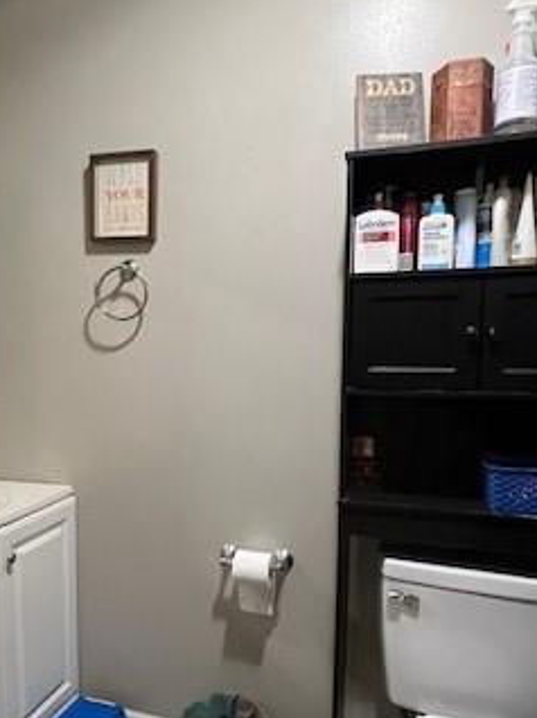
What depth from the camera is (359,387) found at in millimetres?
1493

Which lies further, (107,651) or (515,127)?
(107,651)

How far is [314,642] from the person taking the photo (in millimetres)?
1704

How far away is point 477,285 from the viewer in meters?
1.43

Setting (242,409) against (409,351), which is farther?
(242,409)

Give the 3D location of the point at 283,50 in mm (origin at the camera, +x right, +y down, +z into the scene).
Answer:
(21, -813, 1702)

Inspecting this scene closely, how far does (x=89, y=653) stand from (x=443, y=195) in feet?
5.77

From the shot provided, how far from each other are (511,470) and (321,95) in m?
1.07

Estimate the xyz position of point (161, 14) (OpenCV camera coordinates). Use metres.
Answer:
(-0.32, -0.97, 1.77)

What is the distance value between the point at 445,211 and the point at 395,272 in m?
0.18

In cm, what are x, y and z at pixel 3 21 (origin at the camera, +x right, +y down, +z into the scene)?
(-84, -105, 187)

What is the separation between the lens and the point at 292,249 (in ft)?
5.58

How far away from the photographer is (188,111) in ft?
5.76

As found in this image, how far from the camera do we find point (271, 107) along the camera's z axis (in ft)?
5.62

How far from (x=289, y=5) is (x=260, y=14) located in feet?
0.26

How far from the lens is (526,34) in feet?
4.69

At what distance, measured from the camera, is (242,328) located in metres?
1.74

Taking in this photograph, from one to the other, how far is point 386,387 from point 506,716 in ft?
2.69

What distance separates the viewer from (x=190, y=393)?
5.81 ft

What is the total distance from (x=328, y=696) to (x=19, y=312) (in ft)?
5.01

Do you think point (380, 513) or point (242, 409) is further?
point (242, 409)
